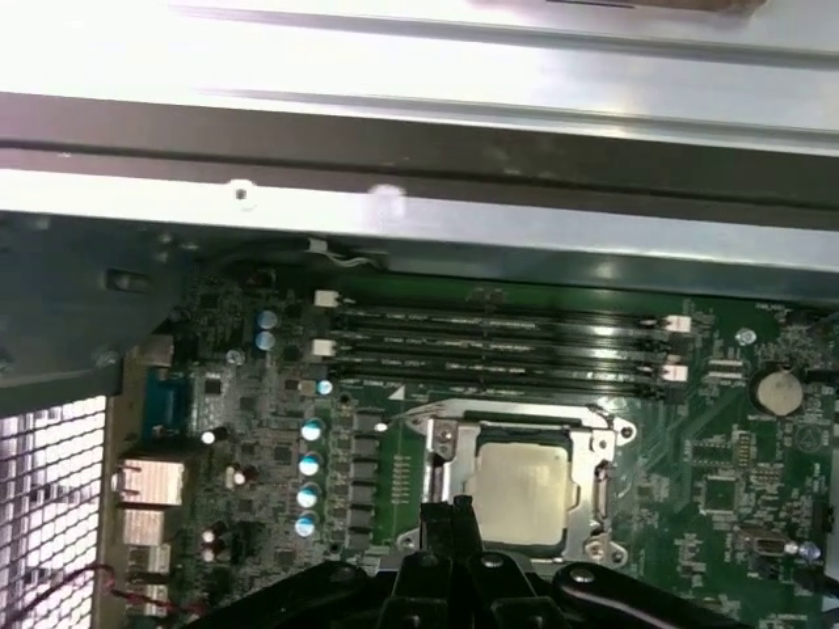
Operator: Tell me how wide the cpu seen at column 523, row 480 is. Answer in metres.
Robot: 0.045 m
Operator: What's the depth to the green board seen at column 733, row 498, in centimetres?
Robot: 23.2 cm
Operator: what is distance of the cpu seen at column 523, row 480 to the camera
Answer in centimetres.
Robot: 22.2 cm
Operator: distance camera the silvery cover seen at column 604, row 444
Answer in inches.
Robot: 8.9 in
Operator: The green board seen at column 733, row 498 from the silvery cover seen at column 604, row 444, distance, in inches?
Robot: 2.6 in
